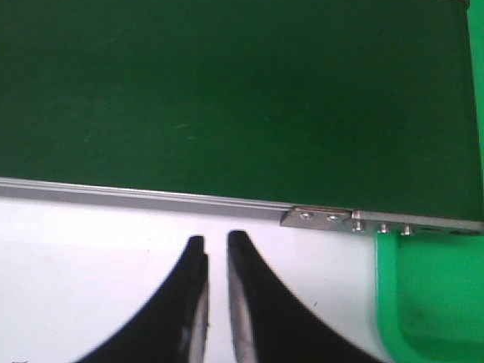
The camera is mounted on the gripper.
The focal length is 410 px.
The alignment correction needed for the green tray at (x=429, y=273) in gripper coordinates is 148 mm to the right and 112 mm down.
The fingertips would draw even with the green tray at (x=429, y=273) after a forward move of 149 mm.
